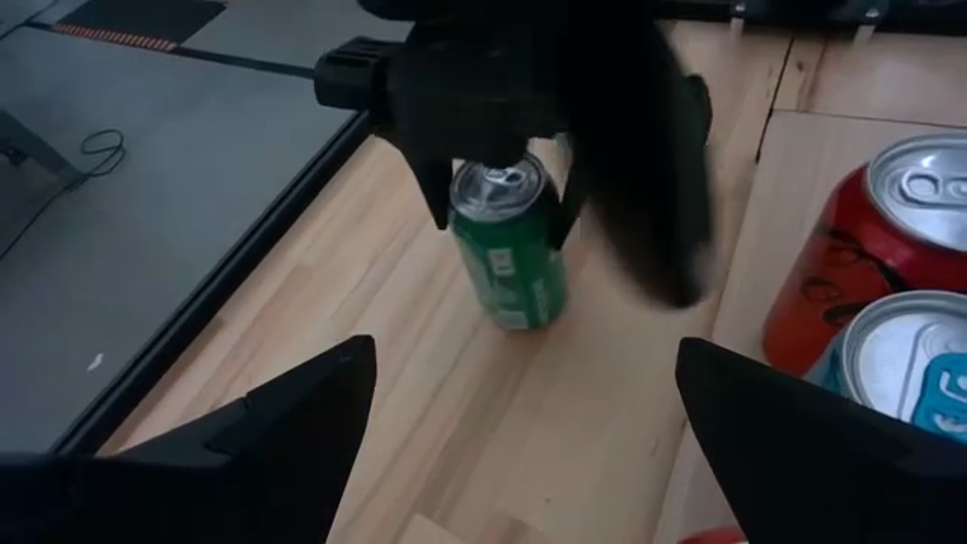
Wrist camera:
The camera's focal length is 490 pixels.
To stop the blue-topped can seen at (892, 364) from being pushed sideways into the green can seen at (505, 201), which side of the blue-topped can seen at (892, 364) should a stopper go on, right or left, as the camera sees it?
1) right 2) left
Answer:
2
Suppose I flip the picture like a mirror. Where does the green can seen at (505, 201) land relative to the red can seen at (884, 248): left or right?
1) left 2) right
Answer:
2
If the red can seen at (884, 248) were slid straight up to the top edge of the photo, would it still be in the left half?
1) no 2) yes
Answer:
1
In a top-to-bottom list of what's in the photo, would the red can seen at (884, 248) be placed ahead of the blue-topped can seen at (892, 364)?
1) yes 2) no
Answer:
1
